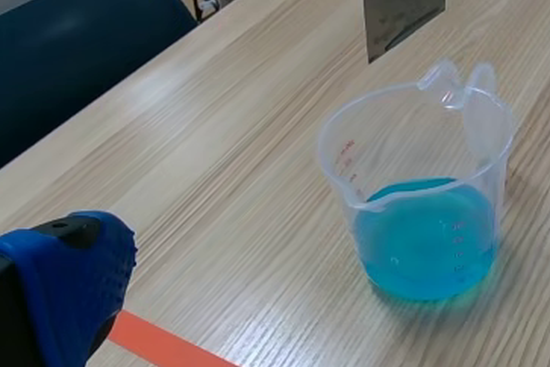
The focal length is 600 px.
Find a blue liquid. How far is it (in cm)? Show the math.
Pixel: (428, 246)
Edge pixels: (362, 261), (494, 233)
Span in pixels = sqrt((494 - 362)^2 + (261 - 233)^2) = 135 px
Real span: about 6.6 cm
Depth = focal length * real span / span in pixels = 600 * 6.6 / 135 = 29.3 cm
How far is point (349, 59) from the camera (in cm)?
53.6
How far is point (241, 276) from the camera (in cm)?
36.0
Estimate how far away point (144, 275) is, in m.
0.380
